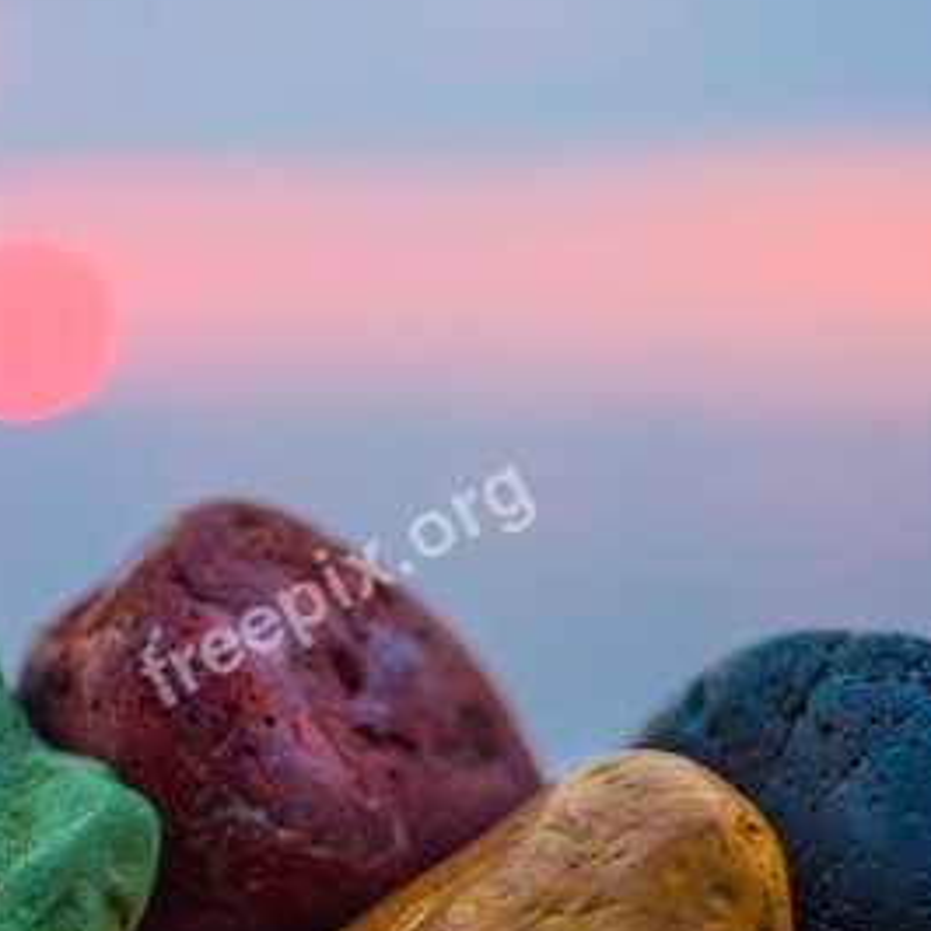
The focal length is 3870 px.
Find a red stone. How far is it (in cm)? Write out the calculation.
Pixel: (274, 729)
Opposite edges: (96, 589), (439, 859)
Apparent size = √((439 − 96)² + (859 − 589)²) = 437 px
Physical size ≈ 4.1 cm
Depth = focal length × physical size ÷ apparent size = 3870 × 4.1 ÷ 437 = 36.3 cm
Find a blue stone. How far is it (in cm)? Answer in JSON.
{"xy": [904, 831], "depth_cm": 33.6}
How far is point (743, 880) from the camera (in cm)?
31.6
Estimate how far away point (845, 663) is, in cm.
35.6
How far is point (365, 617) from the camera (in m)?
0.381
